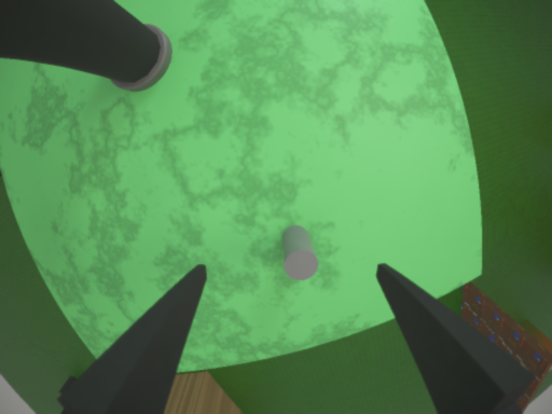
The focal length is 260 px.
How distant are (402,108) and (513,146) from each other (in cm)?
121.9

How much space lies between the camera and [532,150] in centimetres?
89.5

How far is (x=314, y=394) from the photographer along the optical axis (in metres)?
1.249

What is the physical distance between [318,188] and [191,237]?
0.173 meters

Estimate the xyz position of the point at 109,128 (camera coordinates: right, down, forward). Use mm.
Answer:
(-222, -104, 287)

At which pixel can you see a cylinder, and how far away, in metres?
(299, 253), 0.246 metres

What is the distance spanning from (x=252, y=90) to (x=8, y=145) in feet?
1.525

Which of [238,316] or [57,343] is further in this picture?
[57,343]

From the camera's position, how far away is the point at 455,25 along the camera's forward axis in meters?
0.764

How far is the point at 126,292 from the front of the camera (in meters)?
0.347

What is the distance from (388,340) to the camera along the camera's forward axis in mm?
1146

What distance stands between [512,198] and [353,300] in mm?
1296

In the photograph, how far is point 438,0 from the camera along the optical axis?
737 millimetres

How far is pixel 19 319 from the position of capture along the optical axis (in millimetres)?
1186

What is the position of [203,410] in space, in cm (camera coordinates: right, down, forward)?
(-35.7, 99.8, 96.8)

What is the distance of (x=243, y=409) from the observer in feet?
4.241

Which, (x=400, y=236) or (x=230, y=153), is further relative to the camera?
(x=400, y=236)

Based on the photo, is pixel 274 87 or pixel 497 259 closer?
pixel 274 87
